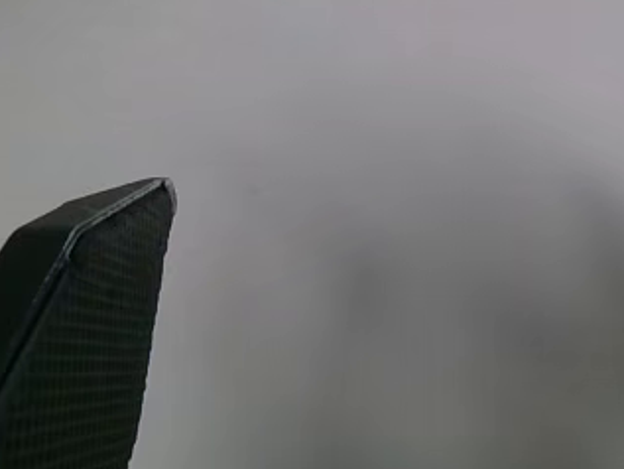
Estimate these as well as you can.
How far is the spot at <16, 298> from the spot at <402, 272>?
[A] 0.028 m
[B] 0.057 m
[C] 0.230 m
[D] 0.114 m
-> D
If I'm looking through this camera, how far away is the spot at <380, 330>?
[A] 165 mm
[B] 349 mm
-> A
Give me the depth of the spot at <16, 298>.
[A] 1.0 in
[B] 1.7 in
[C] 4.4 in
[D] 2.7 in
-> D
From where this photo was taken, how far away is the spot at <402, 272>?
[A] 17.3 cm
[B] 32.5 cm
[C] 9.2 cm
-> A
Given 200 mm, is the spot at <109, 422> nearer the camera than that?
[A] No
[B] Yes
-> B
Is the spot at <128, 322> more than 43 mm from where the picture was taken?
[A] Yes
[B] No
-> A
